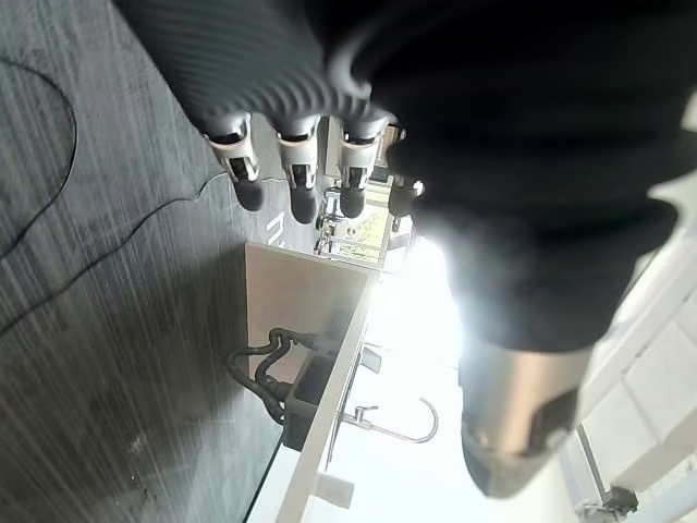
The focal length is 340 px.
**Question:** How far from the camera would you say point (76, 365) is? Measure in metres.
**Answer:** 0.887 m

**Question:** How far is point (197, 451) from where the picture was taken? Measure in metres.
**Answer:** 1.707 m

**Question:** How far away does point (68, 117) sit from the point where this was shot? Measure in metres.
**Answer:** 0.711 m

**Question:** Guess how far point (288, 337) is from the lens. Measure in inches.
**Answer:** 59.2 in

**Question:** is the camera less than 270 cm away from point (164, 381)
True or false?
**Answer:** true

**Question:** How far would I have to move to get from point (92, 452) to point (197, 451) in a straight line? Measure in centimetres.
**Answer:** 77.2 cm

